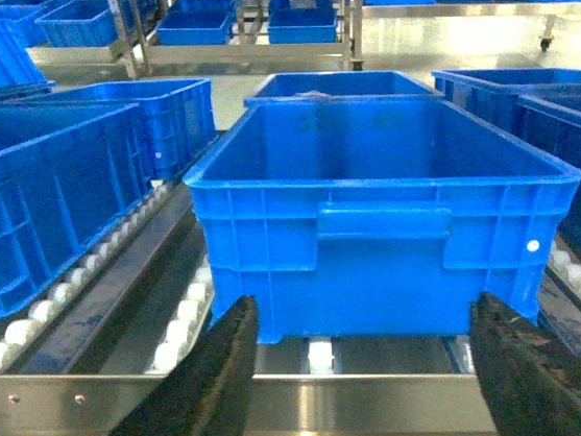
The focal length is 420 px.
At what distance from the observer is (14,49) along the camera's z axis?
1063mm

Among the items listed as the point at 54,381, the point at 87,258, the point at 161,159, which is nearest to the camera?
the point at 54,381

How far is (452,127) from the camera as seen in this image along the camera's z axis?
0.64 metres

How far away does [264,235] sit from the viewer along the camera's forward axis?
1.148 feet

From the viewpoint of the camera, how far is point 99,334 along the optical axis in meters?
0.41

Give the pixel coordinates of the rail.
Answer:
[365,405]

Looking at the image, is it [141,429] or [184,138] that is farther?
[184,138]

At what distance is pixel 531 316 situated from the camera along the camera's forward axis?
37.4cm

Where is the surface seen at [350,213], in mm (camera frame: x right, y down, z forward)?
(47, -4, 324)

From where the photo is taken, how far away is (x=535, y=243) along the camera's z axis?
344 mm

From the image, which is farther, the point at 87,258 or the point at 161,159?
the point at 161,159

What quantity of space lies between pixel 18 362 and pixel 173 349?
15.7 centimetres

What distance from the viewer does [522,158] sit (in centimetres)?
40.9

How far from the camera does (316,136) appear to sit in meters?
0.73

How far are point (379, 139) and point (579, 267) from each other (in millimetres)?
364

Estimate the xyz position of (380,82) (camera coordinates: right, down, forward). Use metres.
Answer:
(0.239, -0.359, 1.115)

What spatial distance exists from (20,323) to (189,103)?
64.1 cm

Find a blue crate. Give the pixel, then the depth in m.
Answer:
(381,206), 0.325 m

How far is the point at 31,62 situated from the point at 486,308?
1.30m
